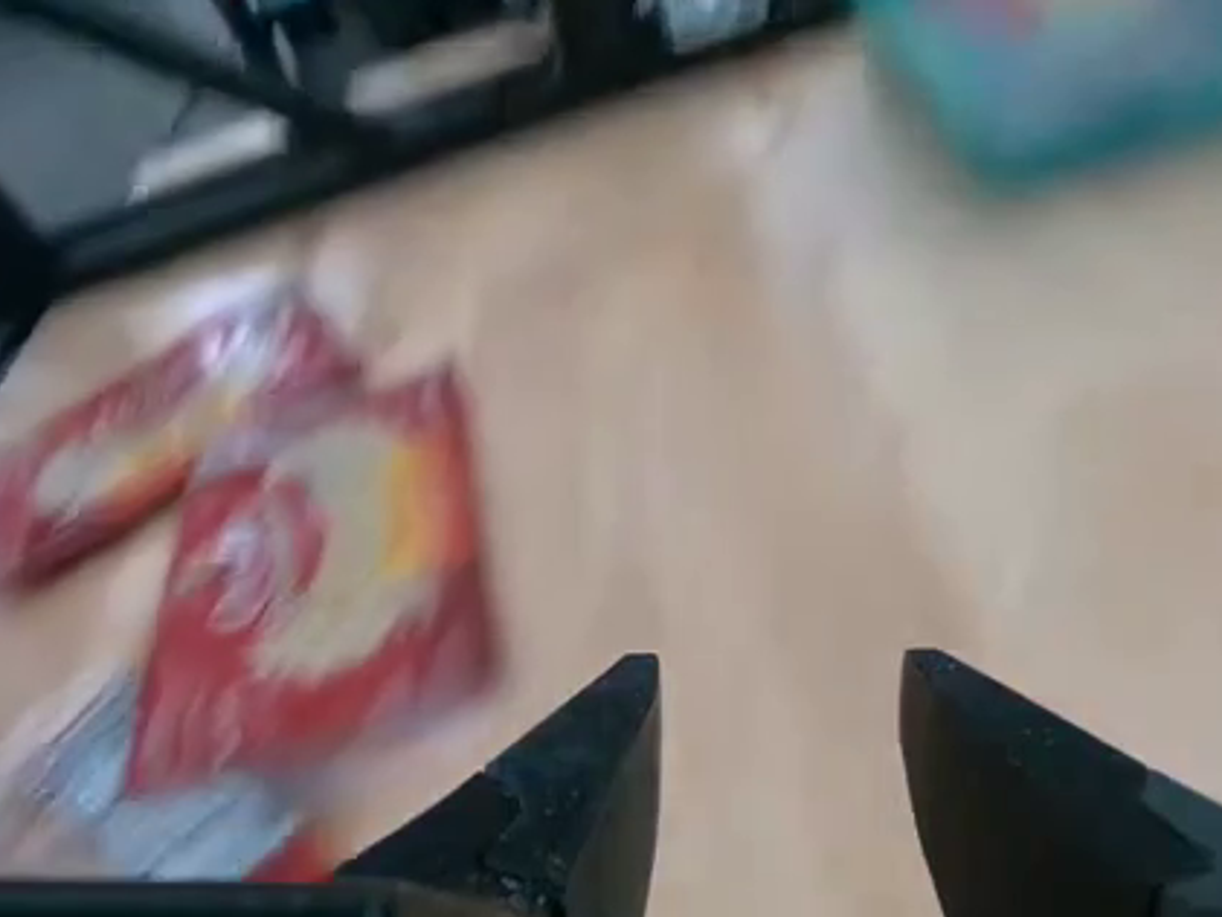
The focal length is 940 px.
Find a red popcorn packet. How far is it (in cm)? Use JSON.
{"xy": [323, 634], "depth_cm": 27.1}
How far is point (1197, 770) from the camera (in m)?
0.190
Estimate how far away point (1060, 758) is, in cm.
7.6
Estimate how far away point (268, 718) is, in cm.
25.4
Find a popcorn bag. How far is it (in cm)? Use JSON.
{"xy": [33, 816], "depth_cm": 25.5}
